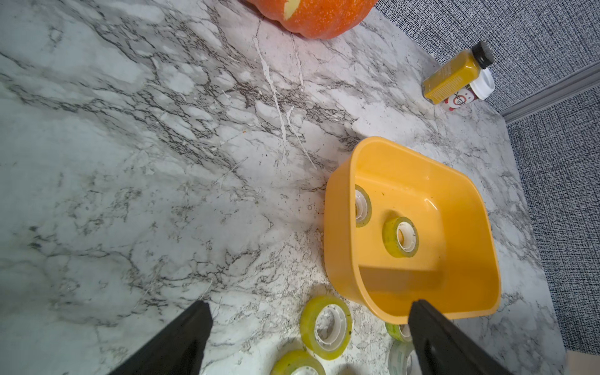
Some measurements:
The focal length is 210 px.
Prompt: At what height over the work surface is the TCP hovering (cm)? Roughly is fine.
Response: 10

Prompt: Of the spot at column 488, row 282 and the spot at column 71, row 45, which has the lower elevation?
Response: spot at column 71, row 45

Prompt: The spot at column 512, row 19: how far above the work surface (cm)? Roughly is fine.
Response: 11

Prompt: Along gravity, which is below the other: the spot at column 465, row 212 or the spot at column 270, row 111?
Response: spot at column 270, row 111

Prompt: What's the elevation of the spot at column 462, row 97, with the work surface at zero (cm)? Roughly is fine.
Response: 4

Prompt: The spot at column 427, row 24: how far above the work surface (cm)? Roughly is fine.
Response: 2

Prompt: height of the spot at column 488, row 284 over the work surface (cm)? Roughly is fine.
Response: 5

